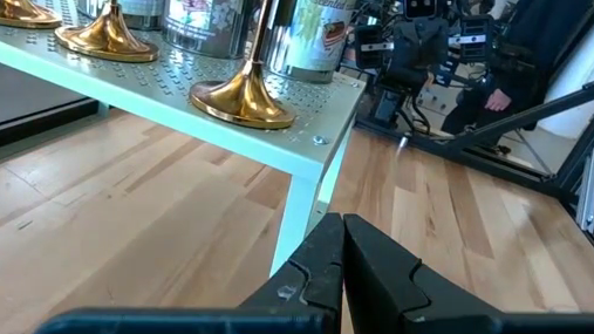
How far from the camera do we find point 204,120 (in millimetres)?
210

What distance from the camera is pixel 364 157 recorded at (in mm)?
629

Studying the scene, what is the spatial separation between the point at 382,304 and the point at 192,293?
260mm

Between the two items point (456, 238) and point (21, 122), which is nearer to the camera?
point (21, 122)

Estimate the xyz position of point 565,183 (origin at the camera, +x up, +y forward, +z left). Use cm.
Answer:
(-3.1, 68.9, -50.1)

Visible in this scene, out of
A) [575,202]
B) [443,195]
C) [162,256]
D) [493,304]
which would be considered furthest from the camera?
[575,202]

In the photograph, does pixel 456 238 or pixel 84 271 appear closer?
pixel 84 271

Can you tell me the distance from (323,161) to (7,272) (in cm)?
24.1

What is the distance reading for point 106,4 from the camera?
259 millimetres

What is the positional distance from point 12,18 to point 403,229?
0.421m

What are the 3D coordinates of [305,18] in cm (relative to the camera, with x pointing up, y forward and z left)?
(12.4, 31.7, -0.7)

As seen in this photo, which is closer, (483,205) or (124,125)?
(124,125)

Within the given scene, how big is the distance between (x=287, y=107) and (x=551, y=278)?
1.347 feet

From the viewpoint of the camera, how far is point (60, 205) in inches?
13.49

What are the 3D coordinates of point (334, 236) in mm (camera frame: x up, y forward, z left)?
(-16, 89, -9)

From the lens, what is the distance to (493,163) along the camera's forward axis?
73.0 cm

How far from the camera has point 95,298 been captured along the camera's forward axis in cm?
27.0

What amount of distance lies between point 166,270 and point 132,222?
6.8 cm

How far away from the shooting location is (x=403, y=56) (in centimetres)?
55.0

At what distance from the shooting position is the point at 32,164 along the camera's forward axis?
0.382m

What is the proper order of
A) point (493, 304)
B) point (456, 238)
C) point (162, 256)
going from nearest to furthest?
point (162, 256), point (493, 304), point (456, 238)

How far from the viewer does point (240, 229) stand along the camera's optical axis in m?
0.382

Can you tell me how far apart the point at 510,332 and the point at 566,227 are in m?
0.705
